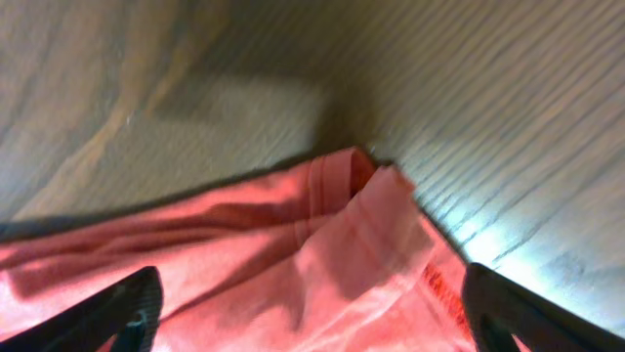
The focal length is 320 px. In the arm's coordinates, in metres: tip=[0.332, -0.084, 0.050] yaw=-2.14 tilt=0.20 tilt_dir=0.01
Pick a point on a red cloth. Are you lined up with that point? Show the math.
Red cloth: at (315, 220)
Going straight down, the gripper lands at: (323, 217)
Error right in the picture ≈ -0.004 m
Error up in the picture ≈ -0.001 m
Picture right, in the arm's axes = (cos(yaw), sin(yaw)) = (cos(-2.14), sin(-2.14)) = (-0.539, -0.842)
Picture up, in the arm's axes = (-sin(yaw), cos(yaw)) = (0.842, -0.539)
Move = error right · picture right + error up · picture up = -0.004 · (-0.539, -0.842) + (-0.001) · (0.842, -0.539) = (0.001, 0.004) m
Target = tip + move = (0.332, -0.084) + (0.001, 0.004) = (0.333, -0.080) m
Distance to move = √(0.001² + 0.004²) = 0.004 m
Lined up (within 0.02 m)? 0.004 < 0.02, so yes
